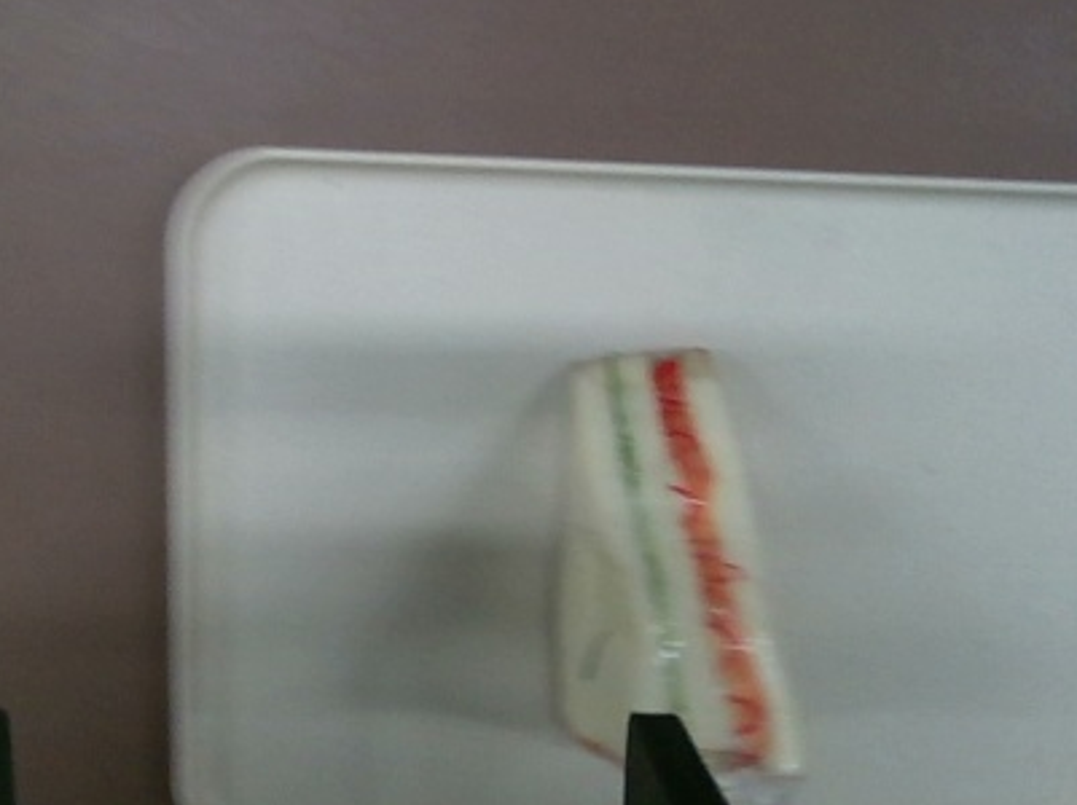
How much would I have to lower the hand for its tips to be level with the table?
The tips are 21.4 centimeters up.
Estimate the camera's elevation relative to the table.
It's 36.4 centimeters up.
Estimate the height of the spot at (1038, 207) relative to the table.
Its height is 0.0 centimeters.
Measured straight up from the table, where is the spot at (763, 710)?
It's 10.9 centimeters up.
